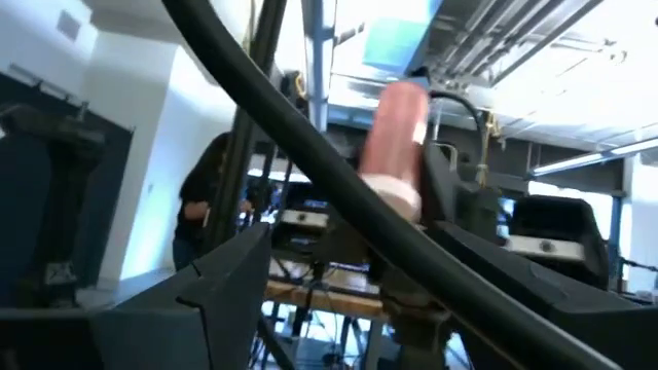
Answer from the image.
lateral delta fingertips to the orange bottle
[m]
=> 0.014 m to the right
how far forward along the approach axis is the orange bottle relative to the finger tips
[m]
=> About 0.030 m
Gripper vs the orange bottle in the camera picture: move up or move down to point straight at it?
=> Up
